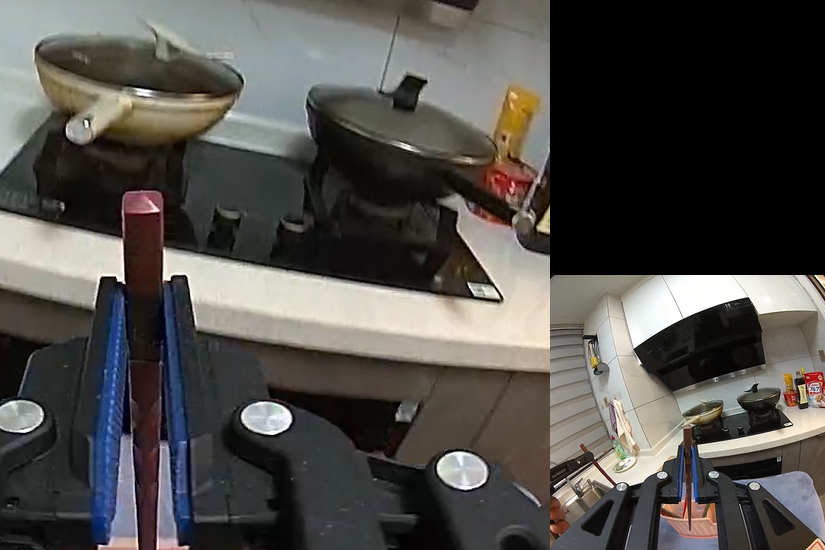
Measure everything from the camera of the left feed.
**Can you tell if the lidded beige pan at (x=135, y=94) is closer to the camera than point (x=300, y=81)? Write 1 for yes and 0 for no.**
1

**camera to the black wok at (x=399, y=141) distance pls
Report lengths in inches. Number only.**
34.3

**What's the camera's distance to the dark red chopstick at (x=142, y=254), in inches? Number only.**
4.5

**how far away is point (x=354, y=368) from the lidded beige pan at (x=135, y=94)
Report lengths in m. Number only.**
0.463

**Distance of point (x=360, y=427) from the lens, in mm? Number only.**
892

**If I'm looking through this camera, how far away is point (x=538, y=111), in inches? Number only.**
50.8

